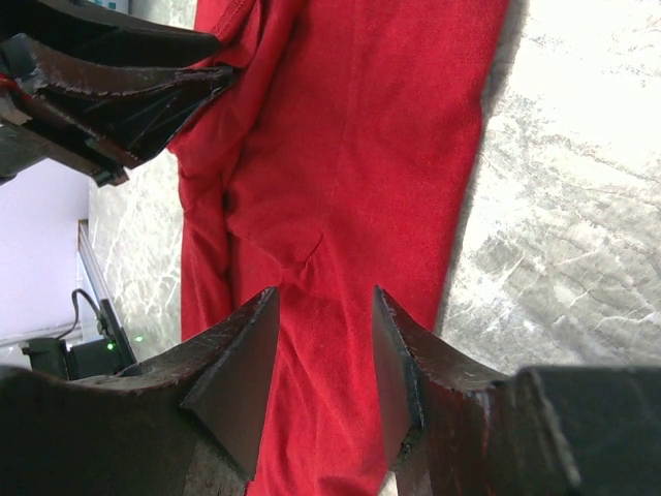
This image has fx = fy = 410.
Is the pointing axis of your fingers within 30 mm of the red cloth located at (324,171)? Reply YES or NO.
YES
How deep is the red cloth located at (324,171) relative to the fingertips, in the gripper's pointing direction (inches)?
3.6 in
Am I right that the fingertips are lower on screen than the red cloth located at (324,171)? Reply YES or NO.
YES
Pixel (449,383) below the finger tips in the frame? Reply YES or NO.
YES
